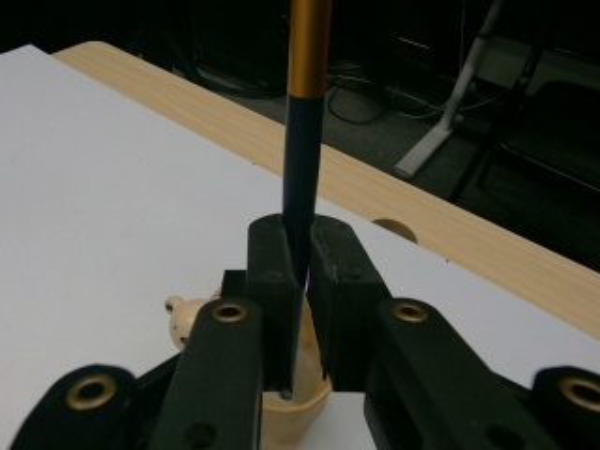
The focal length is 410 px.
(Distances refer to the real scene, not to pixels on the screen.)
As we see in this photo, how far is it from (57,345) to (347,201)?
0.29m

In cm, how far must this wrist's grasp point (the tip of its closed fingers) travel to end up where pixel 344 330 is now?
3.8

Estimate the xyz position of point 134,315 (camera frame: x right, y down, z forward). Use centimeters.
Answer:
(-11.8, 6.5, 27.9)

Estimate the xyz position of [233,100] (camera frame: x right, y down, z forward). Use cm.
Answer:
(-28.5, -52.9, 171.1)

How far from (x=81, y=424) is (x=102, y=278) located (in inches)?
10.88

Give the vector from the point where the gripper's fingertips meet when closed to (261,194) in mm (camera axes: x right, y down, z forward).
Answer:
(-35, -35, 269)

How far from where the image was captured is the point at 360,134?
5.454 feet

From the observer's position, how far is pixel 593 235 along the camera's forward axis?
1394mm

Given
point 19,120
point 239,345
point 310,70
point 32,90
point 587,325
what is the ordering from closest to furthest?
point 239,345
point 310,70
point 587,325
point 19,120
point 32,90

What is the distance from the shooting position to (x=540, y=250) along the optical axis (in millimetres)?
401

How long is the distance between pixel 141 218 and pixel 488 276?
12.09 inches

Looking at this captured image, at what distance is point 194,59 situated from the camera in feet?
5.47

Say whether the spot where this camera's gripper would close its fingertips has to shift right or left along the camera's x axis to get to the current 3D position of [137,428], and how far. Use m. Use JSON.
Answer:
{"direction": "left", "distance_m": 0.022}

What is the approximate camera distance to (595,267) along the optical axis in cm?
129.7

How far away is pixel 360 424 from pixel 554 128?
3.068 ft

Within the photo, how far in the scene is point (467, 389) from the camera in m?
0.06

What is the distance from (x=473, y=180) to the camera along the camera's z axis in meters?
1.52

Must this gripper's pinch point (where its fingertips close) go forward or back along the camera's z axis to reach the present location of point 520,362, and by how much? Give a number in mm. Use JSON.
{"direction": "forward", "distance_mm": 178}

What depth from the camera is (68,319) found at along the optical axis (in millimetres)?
270

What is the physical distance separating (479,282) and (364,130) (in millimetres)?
1423

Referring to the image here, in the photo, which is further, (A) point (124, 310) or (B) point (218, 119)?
(B) point (218, 119)

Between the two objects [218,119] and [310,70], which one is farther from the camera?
[218,119]

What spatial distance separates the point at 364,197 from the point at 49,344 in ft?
1.01

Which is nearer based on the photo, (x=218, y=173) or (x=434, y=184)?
(x=218, y=173)

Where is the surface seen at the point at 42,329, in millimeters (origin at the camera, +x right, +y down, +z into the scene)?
(-177, 72, 263)

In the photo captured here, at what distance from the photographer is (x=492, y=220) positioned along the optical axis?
1389 millimetres

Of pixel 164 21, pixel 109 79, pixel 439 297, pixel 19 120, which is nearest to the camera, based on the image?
pixel 439 297
